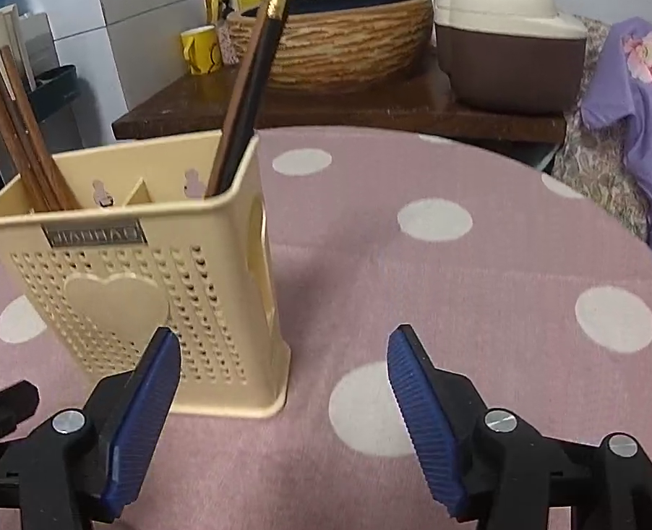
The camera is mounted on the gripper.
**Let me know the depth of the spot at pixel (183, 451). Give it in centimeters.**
24.2 centimeters.

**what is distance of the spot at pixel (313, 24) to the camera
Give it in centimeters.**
59.3 centimeters.

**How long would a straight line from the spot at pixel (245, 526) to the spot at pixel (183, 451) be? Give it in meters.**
0.063 meters.

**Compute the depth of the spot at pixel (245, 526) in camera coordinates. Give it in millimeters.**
205 millimeters.

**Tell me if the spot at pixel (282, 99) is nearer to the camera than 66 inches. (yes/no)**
Yes.

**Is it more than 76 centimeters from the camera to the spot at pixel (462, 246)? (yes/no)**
No.

